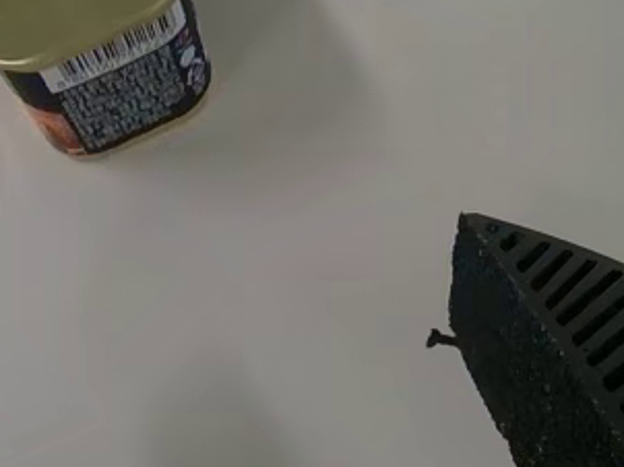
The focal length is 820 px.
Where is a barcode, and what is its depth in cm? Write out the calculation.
Position in the image: (149, 36)
Edges: (47, 86), (184, 17)
Span in the image = √((184 - 47)² + (86 - 17)²) = 153 px
True span ≈ 3.6 cm
Distance from the camera = focal length · true span / span in the image = 820 · 3.6 / 153 = 19.3 cm
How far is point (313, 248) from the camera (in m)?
0.207
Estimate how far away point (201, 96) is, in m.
0.224
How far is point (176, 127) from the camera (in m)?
0.226
